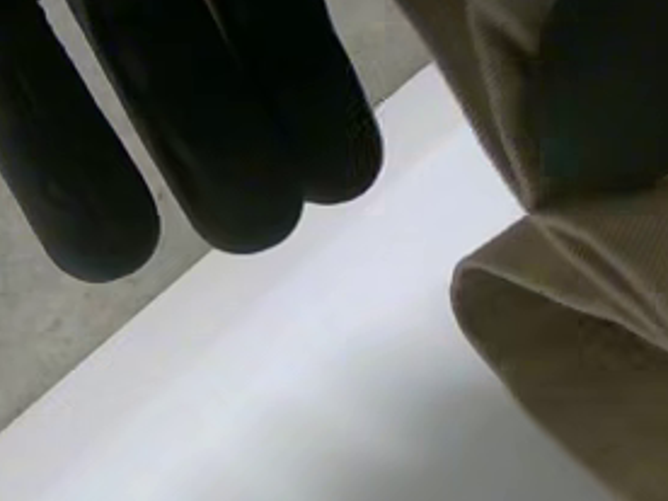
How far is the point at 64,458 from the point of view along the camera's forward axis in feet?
1.254

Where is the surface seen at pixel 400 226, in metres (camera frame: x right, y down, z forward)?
(0.026, -0.009, 0.372)

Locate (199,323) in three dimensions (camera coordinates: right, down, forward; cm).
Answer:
(-6.0, 3.2, 42.4)

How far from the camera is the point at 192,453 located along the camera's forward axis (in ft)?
1.034

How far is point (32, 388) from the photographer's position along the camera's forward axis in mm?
478

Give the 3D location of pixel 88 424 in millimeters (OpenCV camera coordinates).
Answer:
(-103, 73, 400)

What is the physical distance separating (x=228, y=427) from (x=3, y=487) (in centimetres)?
13.9

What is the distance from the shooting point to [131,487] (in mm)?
322

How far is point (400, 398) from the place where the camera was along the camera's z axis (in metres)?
0.267

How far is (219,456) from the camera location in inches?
11.92

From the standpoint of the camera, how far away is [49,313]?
1.583 feet

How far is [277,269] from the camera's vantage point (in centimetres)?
41.9

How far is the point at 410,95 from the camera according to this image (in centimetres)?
52.4
